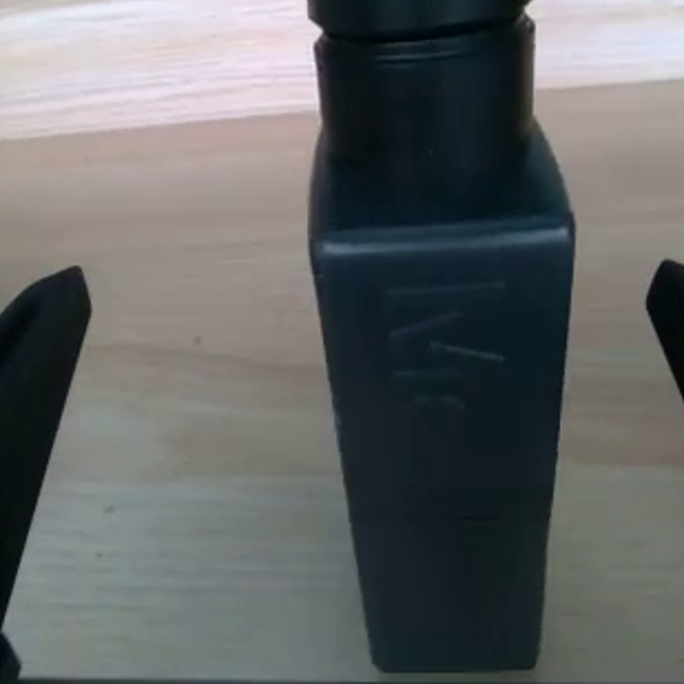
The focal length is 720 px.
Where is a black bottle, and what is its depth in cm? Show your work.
Location: (439, 364)
Opposite edges: (316, 298), (569, 291)
Size in pixels = sqrt((569 - 316)^2 + (298 - 291)^2) = 253 px
True size: about 3.1 cm
Depth = focal length * true size / size in pixels = 720 * 3.1 / 253 = 8.8 cm
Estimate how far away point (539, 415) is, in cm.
10.0
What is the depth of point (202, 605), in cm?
16.7
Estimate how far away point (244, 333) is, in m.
0.25
